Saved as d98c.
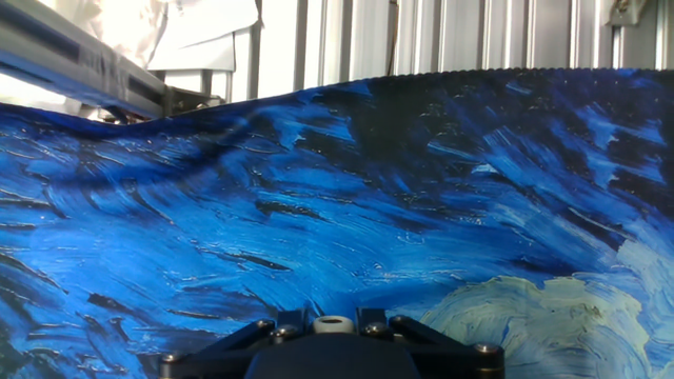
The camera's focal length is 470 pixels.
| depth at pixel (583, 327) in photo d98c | 41.5 cm |
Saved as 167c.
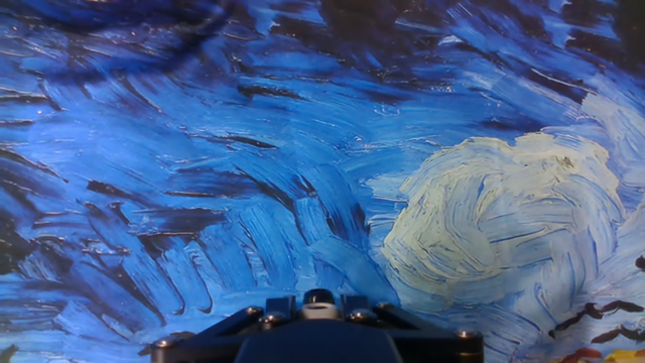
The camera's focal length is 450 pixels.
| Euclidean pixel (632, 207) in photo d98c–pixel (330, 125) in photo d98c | 27.4 cm |
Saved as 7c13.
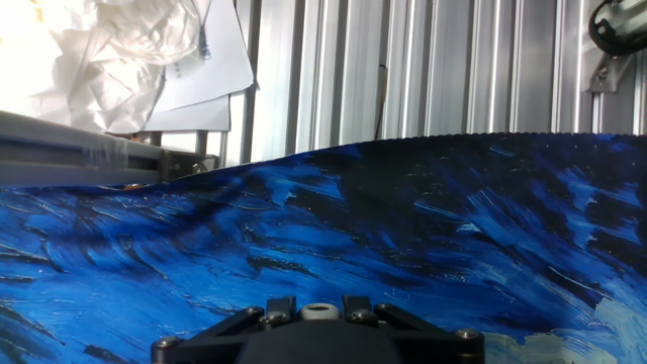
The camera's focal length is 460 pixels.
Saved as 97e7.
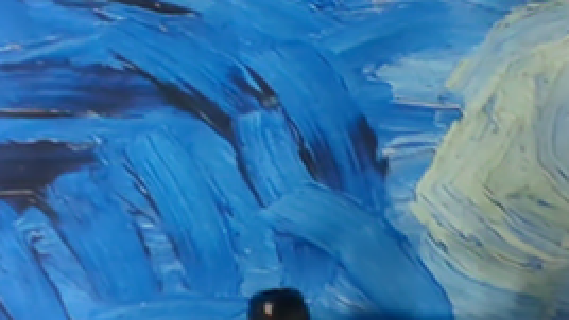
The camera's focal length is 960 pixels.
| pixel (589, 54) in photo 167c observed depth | 42.9 cm |
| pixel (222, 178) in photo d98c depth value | 40.5 cm |
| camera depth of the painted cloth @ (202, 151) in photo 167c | 41.1 cm |
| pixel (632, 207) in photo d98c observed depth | 41.9 cm |
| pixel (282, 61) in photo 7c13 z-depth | 41.3 cm |
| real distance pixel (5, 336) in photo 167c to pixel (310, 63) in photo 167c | 36.1 cm |
